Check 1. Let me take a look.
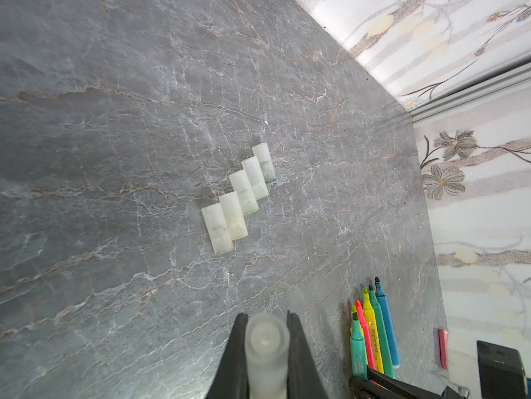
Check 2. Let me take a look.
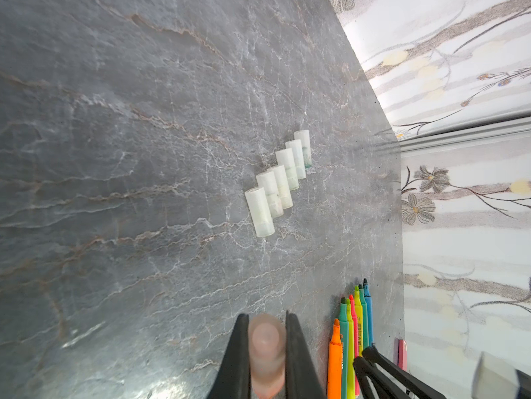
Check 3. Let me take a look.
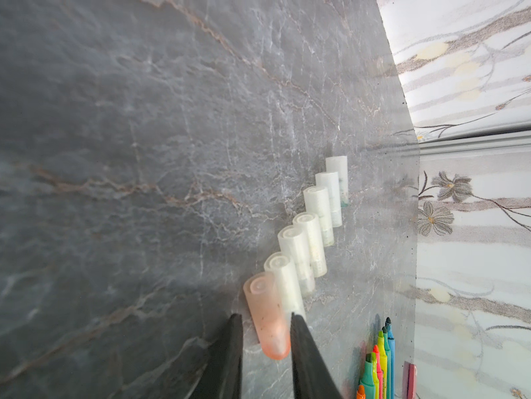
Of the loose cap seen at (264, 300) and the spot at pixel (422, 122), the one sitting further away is the spot at pixel (422, 122).
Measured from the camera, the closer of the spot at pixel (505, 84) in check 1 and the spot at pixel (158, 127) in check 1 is the spot at pixel (158, 127) in check 1.
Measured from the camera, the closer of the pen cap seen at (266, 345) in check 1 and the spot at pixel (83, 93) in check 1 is the pen cap seen at (266, 345) in check 1.
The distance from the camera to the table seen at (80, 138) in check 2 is ten centimetres.
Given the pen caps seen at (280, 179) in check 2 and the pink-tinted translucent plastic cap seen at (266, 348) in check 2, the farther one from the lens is the pen caps.
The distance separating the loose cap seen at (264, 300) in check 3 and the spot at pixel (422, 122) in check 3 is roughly seventy centimetres.
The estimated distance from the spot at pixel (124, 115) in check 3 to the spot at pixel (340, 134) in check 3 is seventeen centimetres.
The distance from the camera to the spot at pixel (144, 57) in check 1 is sixteen centimetres.
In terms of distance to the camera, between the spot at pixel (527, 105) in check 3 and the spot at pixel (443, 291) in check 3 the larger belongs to the spot at pixel (443, 291) in check 3.
